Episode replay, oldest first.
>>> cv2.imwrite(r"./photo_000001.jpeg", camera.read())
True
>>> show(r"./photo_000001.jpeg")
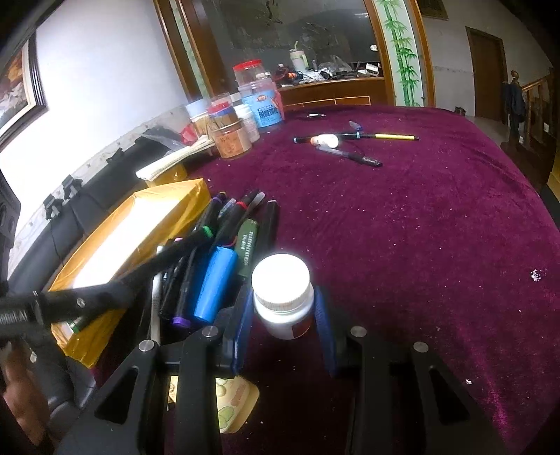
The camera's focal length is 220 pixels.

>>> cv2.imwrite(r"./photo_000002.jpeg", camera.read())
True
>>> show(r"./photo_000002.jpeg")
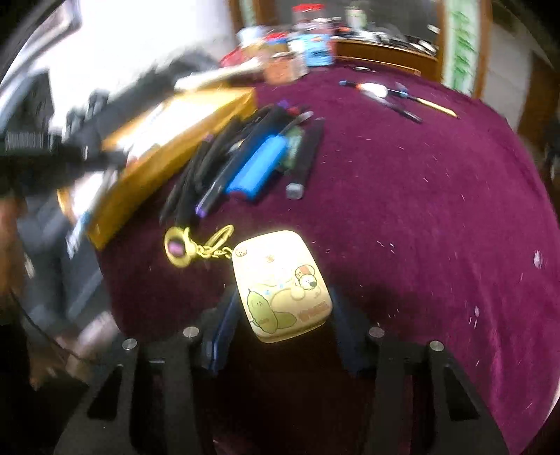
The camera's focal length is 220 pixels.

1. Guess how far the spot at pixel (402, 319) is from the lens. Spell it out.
eleven centimetres
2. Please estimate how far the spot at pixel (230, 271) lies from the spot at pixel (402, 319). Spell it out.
twelve centimetres
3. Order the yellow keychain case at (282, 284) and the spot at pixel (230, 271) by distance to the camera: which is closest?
the yellow keychain case at (282, 284)
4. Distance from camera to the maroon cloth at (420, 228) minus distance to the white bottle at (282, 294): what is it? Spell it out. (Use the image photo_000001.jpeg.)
ten centimetres
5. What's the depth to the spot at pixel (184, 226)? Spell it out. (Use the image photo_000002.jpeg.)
sixteen centimetres
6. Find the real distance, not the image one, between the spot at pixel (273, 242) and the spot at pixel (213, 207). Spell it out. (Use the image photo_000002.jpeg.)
nine centimetres
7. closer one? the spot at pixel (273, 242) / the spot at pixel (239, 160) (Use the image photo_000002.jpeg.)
the spot at pixel (273, 242)
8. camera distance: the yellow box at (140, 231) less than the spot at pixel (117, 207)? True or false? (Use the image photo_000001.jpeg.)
true
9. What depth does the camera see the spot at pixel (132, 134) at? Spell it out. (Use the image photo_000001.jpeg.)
one hundred twenty-one centimetres
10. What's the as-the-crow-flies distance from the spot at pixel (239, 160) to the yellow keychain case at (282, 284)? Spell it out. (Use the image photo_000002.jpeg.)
twelve centimetres
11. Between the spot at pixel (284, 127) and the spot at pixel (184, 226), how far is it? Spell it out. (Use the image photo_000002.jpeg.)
fifteen centimetres
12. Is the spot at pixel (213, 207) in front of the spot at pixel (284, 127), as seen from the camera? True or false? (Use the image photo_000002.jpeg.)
true
